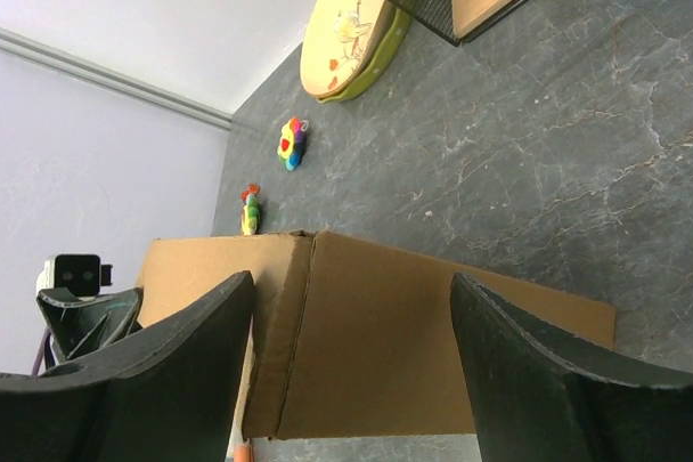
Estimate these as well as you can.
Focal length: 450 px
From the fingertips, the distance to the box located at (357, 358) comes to 1.0 inches.
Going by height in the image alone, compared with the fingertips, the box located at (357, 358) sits lower.
